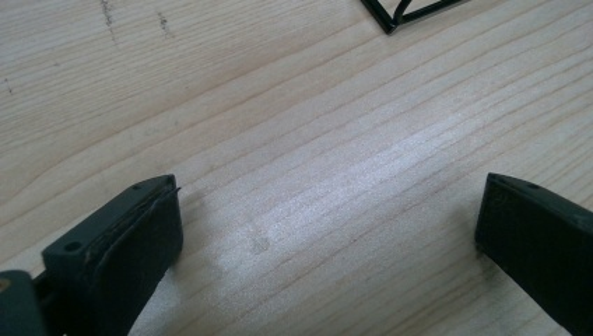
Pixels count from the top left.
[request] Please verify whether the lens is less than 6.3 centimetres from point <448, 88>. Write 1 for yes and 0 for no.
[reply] 0
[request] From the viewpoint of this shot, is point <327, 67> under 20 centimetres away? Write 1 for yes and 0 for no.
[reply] 1
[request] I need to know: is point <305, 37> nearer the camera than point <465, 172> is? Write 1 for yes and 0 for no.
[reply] 0
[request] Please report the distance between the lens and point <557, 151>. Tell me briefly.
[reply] It's roughly 10.8 centimetres from the lens.
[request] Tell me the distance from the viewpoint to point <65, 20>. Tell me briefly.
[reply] Estimated at 13.1 centimetres.
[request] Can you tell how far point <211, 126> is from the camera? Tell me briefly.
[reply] I'd estimate 11.3 centimetres.
